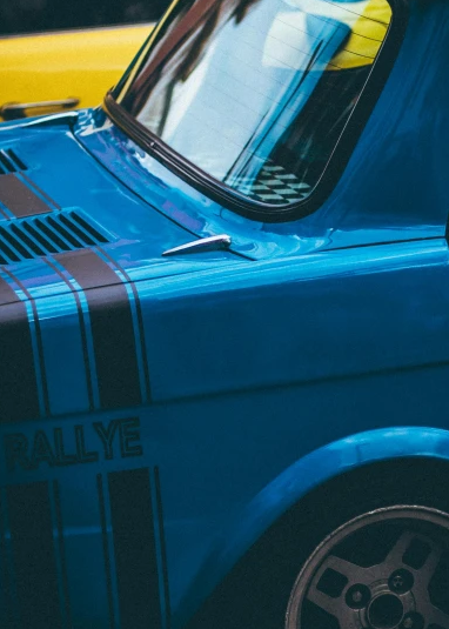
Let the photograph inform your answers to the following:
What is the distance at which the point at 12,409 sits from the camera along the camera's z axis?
2.75m

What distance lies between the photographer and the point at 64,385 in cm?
275

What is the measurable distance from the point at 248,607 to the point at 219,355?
649mm

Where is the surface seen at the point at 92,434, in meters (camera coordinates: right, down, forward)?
(-0.29, 0.26, 2.79)

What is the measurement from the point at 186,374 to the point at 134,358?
12 centimetres

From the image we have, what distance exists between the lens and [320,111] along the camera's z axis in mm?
3076

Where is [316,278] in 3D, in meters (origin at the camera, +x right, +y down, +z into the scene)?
(0.21, -0.08, 2.87)

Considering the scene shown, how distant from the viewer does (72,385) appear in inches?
109

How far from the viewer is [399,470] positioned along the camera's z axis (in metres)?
2.99

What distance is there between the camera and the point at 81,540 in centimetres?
286

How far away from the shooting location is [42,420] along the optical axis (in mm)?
2765

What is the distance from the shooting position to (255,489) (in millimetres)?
2915

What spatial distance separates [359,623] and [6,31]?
3.03m

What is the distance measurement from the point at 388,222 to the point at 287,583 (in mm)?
877

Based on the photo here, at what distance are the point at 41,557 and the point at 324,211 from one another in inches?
40.0

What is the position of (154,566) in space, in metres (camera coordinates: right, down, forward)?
(-0.16, 0.57, 2.92)

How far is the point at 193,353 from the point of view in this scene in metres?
2.81

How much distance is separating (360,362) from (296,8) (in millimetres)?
989
